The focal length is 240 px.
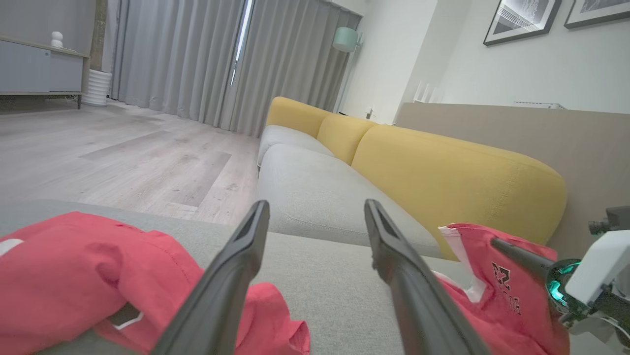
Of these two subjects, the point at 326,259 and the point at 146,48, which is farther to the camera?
the point at 146,48

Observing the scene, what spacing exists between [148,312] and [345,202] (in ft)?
2.097

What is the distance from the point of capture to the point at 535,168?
68.6 centimetres

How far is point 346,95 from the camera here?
3168 millimetres

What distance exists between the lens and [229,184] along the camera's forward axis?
1.572 m

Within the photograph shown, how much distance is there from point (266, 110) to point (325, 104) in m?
0.883

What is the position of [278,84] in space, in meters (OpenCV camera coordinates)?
(-0.516, -1.469, 3.373)

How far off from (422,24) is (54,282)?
2.343 metres

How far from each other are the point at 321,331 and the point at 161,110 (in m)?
3.783

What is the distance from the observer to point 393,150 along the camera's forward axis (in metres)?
1.275

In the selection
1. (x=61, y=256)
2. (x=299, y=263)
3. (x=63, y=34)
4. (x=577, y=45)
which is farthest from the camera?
(x=63, y=34)

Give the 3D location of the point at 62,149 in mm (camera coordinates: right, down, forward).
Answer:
(-1425, -223, 1290)

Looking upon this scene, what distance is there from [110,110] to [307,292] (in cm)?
318.9

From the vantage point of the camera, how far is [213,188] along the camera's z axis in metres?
1.437

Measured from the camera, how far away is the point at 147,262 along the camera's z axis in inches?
7.39

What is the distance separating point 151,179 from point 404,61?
6.570ft

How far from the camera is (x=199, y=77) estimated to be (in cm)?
314.8

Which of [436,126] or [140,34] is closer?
[436,126]

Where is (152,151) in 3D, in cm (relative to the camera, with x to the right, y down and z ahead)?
(-117.1, -27.1, 171.4)

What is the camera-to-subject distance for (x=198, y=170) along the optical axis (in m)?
1.622

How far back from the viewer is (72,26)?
213.4cm

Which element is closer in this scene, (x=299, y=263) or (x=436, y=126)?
(x=299, y=263)

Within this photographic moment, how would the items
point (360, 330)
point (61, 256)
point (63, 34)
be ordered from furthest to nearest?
point (63, 34), point (360, 330), point (61, 256)
